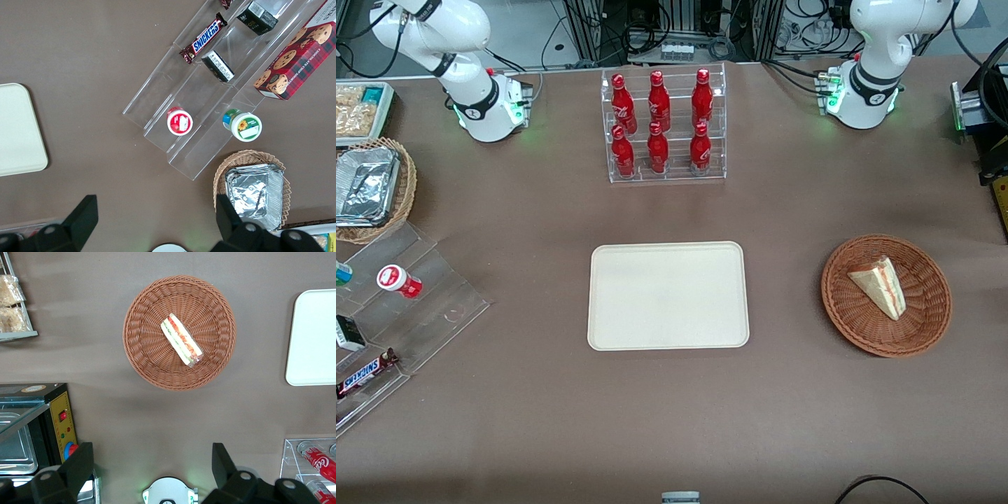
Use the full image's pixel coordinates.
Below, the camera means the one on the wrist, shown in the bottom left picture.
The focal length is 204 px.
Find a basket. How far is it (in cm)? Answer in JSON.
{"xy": [142, 352], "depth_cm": 58.1}
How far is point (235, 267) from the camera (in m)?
0.528
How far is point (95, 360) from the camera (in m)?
0.610
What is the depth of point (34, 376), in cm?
62.9
